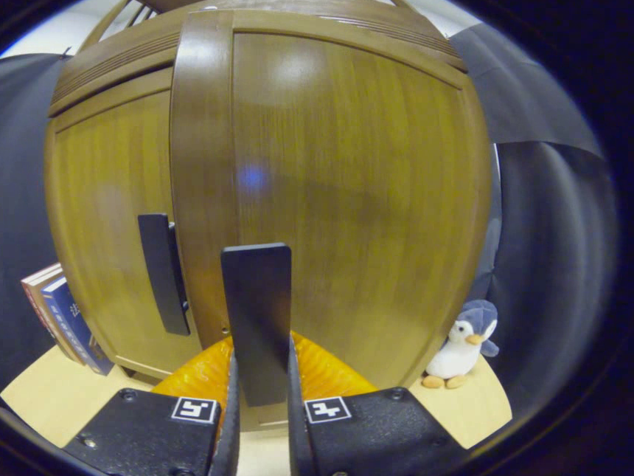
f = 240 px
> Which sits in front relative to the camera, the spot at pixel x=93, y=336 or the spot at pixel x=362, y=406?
The spot at pixel x=362, y=406.
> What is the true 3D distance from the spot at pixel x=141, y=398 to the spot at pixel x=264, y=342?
76 mm.
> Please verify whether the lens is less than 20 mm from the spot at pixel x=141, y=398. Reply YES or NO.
NO.
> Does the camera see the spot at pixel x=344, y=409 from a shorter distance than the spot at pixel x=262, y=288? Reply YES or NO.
YES.
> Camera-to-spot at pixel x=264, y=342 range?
116 mm.
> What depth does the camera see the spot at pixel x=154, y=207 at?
192 mm.
